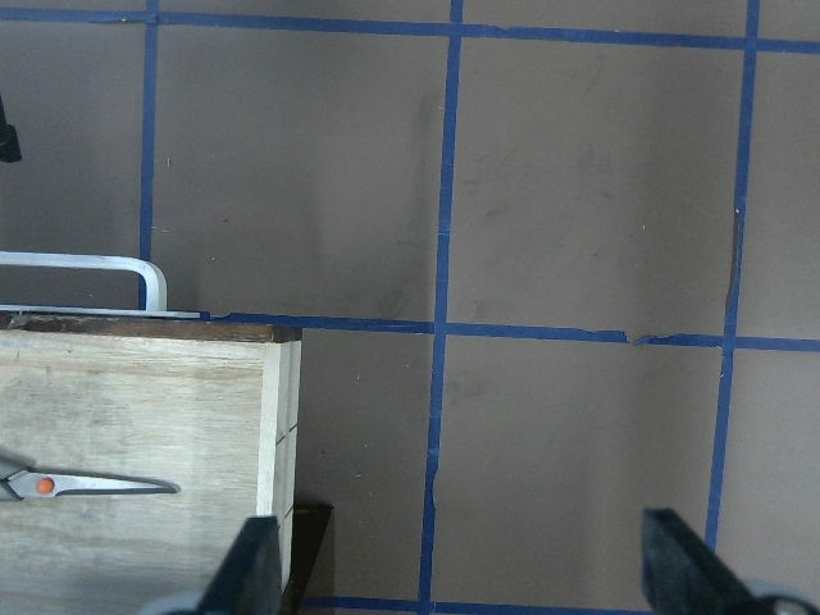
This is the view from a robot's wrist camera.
<question>Tell me how the hand must move, in its own frame, to be at the handle located at <18, 259>. Use cm. Answer in a sentence.</question>
<answer>The three-part move needed to put the fingertips on the handle located at <18, 259> is 24.1 centimeters left, 6.8 centimeters up and 18.7 centimeters forward.</answer>
